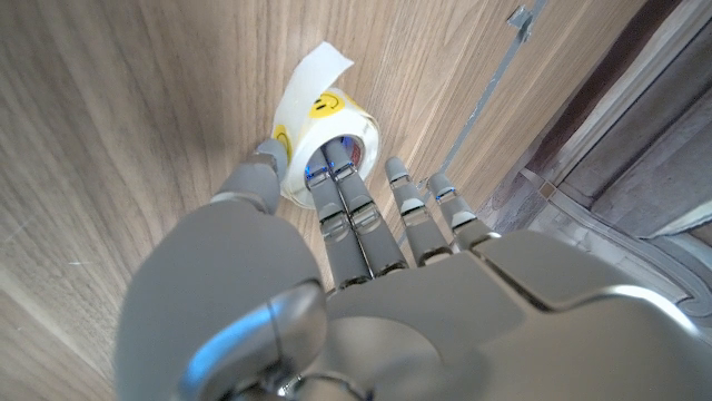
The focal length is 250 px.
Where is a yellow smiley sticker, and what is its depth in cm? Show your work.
Location: (329, 104)
Opposite edges: (313, 104), (344, 104)
Span in the image = 344 - 313 = 31 px
Physical span ~ 1.7 cm
Depth = focal length * physical span / span in the image = 250 * 1.7 / 31 = 13.7 cm
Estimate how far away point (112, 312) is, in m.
0.172
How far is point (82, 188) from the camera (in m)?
0.114
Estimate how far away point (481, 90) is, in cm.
24.6
